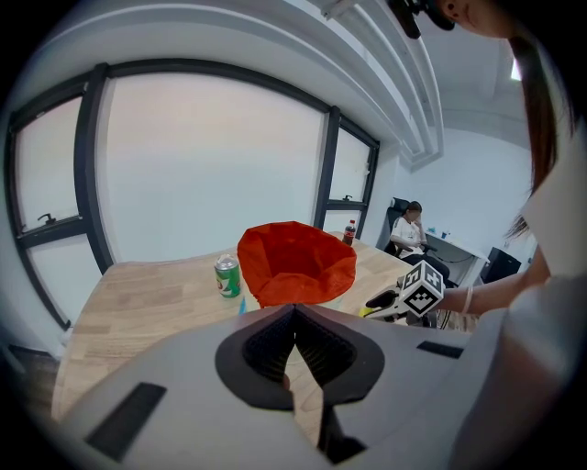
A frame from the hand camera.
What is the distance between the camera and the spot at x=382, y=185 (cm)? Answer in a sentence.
I'd estimate 155.0 centimetres.
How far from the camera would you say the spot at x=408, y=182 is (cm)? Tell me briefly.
Somewhere near 185.0 centimetres.
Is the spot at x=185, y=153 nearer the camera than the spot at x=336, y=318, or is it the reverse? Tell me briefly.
Closer: the spot at x=336, y=318
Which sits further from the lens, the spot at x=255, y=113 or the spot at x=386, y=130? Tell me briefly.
Probably the spot at x=386, y=130.
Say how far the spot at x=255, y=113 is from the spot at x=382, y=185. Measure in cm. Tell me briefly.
Roughly 163.7 centimetres.
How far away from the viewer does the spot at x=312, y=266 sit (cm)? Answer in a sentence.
I'd say 28.6 centimetres.
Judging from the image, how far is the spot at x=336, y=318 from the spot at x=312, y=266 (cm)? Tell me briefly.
Somewhere around 20.4 centimetres.
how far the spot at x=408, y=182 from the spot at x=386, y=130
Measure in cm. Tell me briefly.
Just about 124.7 centimetres.
